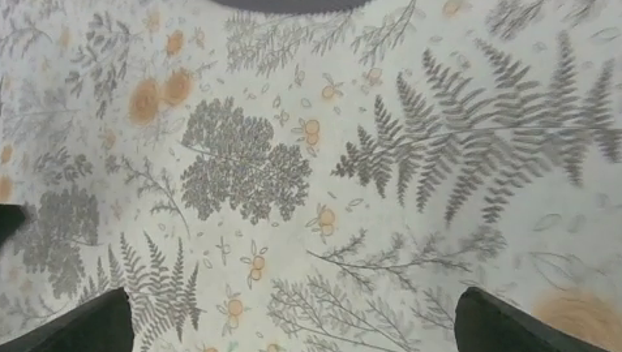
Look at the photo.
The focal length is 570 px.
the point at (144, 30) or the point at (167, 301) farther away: The point at (144, 30)
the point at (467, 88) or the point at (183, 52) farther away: The point at (183, 52)
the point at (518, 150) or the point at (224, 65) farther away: The point at (224, 65)
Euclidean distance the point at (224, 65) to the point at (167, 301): 18 cm
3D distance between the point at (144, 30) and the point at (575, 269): 39 cm
